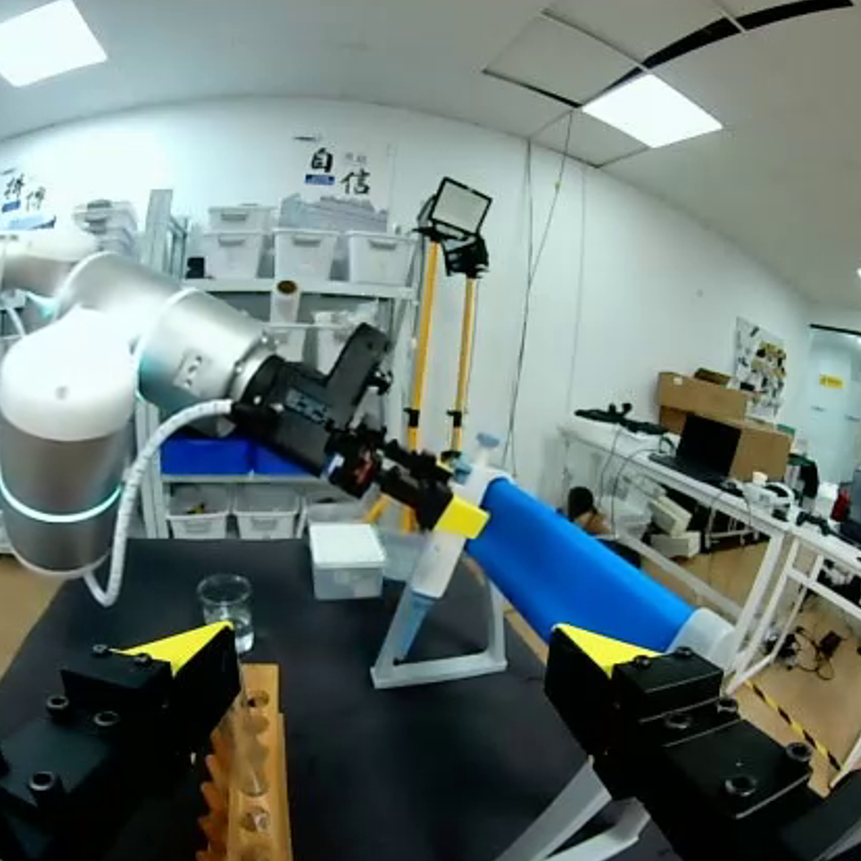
object width the white box at (348, 550) (inches):
4.1
the white box at (348, 550) depth value (inches):
25.6
